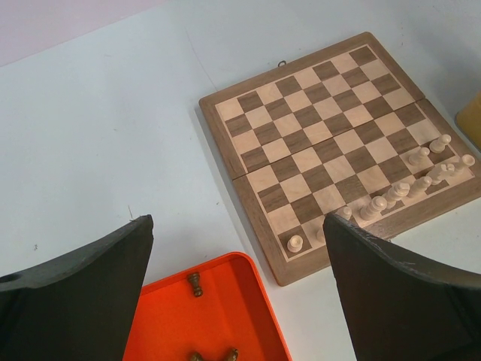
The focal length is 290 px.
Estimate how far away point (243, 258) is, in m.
0.357
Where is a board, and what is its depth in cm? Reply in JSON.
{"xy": [319, 133], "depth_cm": 39.2}
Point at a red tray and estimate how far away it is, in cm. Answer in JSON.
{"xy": [176, 323], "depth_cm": 34.3}
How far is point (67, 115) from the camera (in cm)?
47.8
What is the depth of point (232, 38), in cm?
50.5
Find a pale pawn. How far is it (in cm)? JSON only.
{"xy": [438, 144], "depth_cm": 35.2}
